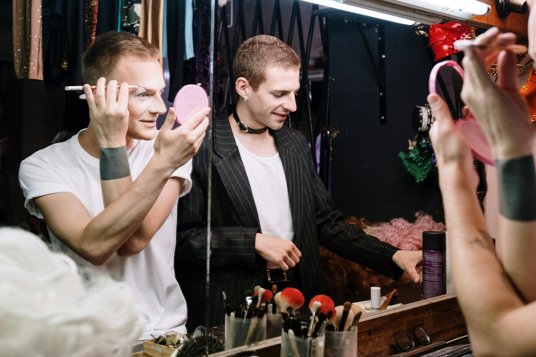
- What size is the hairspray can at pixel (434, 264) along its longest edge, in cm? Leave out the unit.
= 19
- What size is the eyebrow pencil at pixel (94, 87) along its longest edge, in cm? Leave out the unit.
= 14
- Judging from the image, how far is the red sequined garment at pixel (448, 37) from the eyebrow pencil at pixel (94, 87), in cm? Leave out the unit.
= 111
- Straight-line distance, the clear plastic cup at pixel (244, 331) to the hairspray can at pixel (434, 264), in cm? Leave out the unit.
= 66
